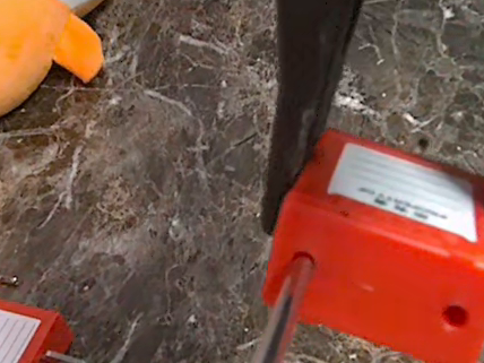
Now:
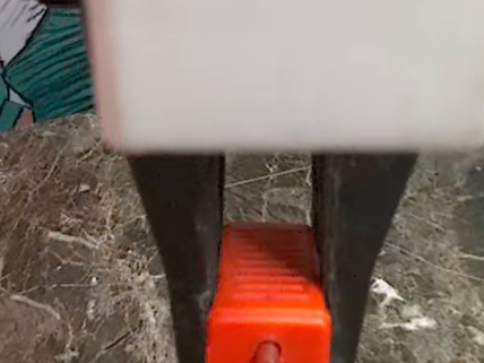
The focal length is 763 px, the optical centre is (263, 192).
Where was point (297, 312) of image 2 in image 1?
moved
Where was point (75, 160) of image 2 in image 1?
out of view
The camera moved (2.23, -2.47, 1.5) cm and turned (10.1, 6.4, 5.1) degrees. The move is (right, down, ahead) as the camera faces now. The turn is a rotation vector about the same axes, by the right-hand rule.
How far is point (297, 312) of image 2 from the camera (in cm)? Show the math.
In image 1: it moved, so can't triangulate
Depth ≈ 12.6 cm
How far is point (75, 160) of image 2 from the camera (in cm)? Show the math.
In image 1: out of view, so can't triangulate
Depth ≈ 56.6 cm
